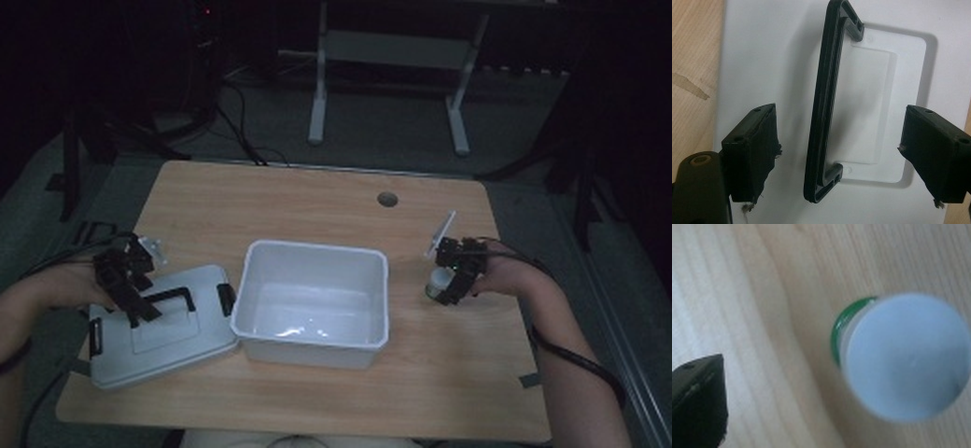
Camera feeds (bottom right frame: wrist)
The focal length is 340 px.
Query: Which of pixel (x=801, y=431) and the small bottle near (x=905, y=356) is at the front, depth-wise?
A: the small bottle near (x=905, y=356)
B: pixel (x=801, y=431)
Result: A: the small bottle near (x=905, y=356)
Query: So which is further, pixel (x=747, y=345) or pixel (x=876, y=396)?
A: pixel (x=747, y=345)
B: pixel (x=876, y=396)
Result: A: pixel (x=747, y=345)
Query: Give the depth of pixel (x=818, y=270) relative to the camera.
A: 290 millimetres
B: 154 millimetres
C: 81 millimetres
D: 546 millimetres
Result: B: 154 millimetres
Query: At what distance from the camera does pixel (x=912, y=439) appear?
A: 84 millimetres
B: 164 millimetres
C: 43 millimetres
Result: B: 164 millimetres
